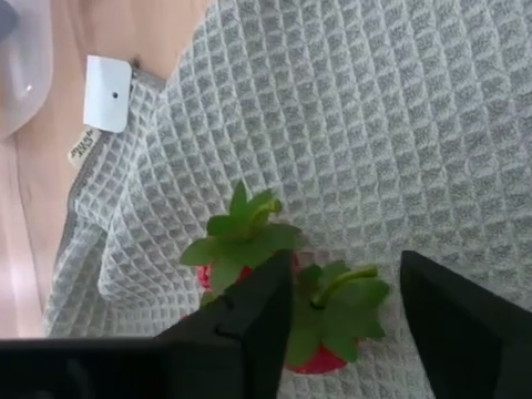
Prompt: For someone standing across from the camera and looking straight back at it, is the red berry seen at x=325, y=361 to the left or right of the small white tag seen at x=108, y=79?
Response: Left.

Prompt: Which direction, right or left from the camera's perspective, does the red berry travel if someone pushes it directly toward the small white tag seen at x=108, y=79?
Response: Left.

